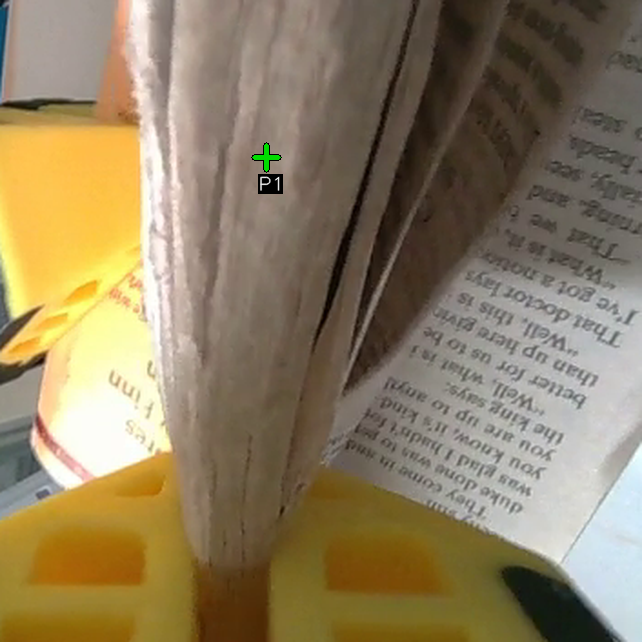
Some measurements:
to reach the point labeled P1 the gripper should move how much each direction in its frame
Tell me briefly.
Travel 0.2 centimetres right, 5.3 centimetres up and 1.9 centimetres back.
